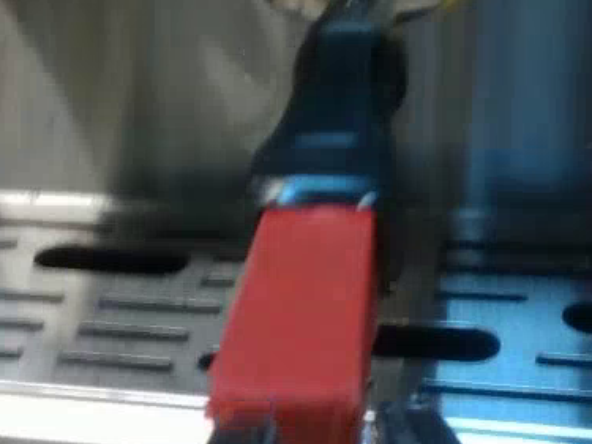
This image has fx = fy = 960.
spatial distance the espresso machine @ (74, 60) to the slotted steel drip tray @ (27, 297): 9.1 cm
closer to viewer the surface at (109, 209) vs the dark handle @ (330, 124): the dark handle @ (330, 124)
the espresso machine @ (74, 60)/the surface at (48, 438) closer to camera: the surface at (48, 438)
